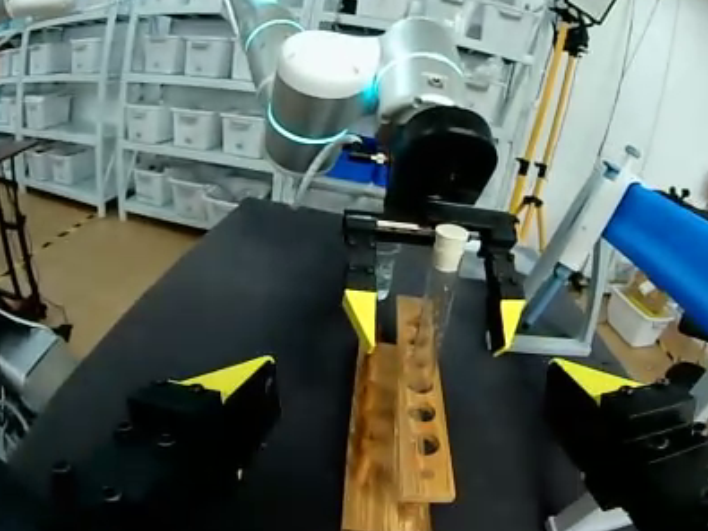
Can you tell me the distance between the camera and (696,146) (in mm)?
1992

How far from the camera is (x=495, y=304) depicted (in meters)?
0.255

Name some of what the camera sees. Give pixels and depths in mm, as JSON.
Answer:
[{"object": "rack", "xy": [398, 431], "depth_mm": 251}, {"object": "tube", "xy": [443, 282], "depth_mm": 240}]

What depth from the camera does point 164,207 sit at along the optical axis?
220.9cm

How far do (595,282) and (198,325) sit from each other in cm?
51.3

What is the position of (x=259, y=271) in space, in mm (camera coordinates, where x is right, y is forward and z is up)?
(-148, 577, -11)

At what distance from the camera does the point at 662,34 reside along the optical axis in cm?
167.5

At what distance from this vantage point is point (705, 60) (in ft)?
5.421

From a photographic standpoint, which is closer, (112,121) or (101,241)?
(101,241)

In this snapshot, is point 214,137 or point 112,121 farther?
point 112,121

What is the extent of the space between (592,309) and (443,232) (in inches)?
13.80

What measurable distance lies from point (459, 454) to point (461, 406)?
0.070 m

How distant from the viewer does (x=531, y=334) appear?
51.8cm

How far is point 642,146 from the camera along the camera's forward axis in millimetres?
2092

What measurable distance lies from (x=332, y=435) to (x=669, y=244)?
0.348 metres

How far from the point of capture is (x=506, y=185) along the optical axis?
5.969 feet

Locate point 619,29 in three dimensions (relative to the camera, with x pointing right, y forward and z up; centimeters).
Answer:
(178.2, 174.8, 162.5)

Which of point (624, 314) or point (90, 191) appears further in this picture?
point (90, 191)
